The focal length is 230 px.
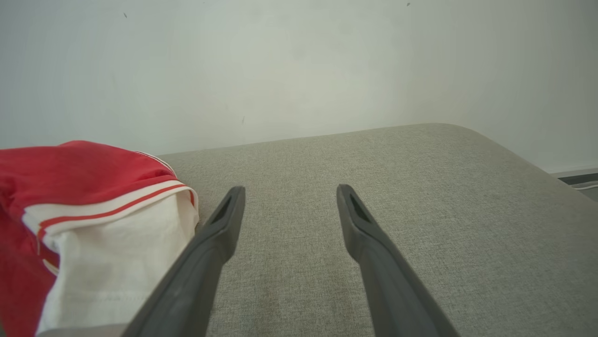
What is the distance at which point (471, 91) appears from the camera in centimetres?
51.1

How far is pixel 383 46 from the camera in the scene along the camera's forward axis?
464 millimetres

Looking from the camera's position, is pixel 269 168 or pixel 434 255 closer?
pixel 434 255

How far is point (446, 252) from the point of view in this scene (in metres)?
0.190

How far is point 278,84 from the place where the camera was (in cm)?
50.2

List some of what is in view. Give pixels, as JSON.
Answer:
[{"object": "garment", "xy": [94, 220]}]

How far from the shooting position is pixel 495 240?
19.4 cm

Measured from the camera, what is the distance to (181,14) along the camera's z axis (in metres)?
0.427

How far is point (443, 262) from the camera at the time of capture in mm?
182

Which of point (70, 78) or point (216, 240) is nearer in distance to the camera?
point (216, 240)

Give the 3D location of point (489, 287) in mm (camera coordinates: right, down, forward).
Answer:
(138, 74, 162)

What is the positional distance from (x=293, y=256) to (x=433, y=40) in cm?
52.3

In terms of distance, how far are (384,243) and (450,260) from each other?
5.82 inches

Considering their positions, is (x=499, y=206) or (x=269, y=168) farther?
(x=269, y=168)

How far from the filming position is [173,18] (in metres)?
0.431

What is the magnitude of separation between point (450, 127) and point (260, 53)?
39.8 cm

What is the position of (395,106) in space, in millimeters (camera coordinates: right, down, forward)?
(220, -186, 531)

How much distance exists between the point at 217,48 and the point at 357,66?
292mm
